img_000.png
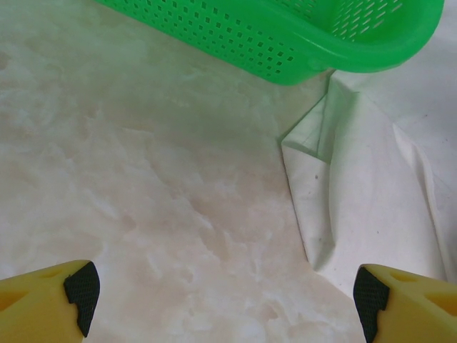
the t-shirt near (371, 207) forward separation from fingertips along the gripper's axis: 13.4 cm
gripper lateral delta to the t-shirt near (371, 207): right: 12.5 cm
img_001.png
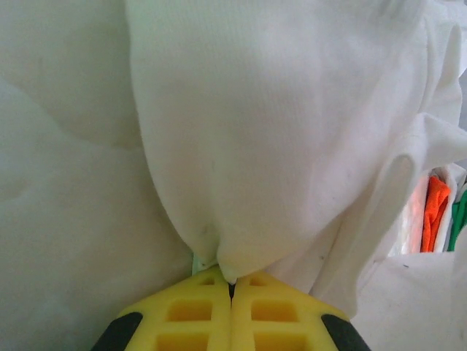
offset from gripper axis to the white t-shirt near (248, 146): right: 0.4 cm, up: 4.9 cm
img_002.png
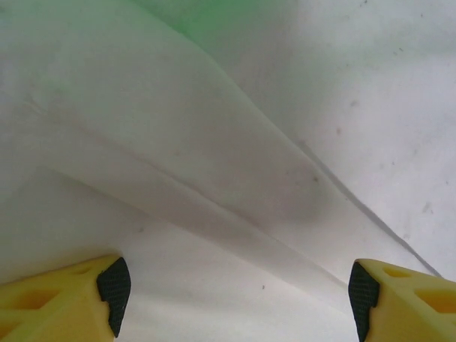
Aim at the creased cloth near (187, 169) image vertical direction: up
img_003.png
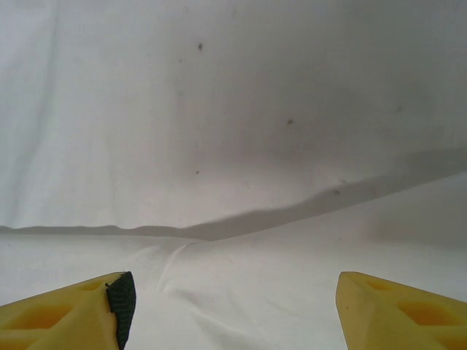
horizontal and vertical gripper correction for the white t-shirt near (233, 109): left: 0.0 cm, up: 4.0 cm
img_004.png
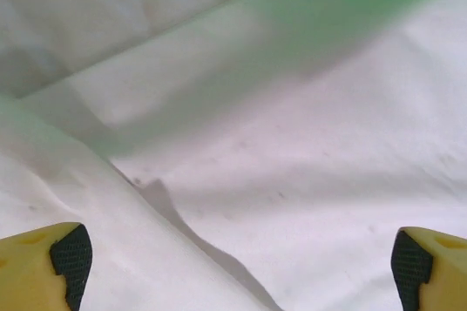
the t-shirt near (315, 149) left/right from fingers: right: 3.7 cm
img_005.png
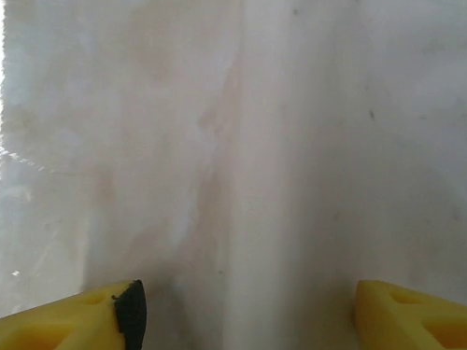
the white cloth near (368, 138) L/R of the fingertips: right
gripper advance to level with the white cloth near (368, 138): 3.8 cm
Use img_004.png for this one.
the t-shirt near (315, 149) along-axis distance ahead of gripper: 7.9 cm
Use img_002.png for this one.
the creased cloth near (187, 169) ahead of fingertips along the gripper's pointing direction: 2.4 cm
